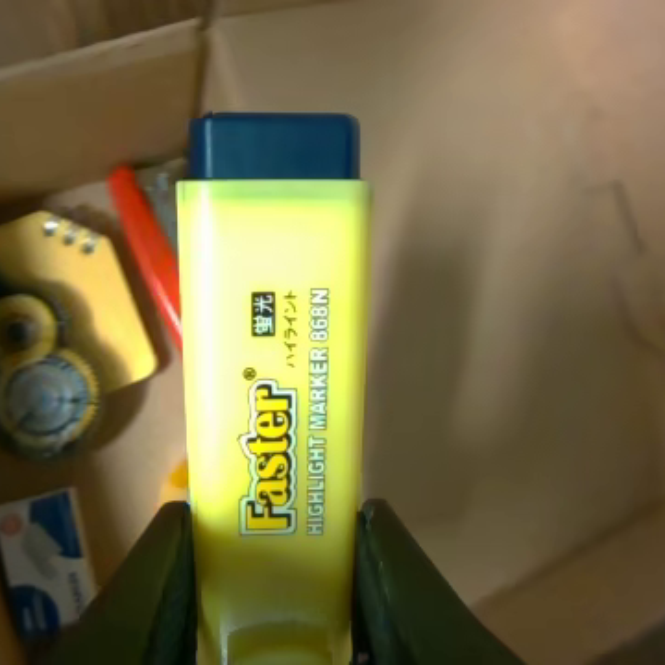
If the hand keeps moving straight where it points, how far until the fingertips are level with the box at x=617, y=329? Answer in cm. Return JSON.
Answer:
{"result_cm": 11.3}
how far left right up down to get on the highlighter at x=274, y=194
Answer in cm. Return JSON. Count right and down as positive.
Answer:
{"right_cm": 0.1, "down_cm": -5.6}
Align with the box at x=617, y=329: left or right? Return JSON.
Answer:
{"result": "right"}
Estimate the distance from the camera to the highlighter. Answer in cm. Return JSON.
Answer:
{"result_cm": 7.3}
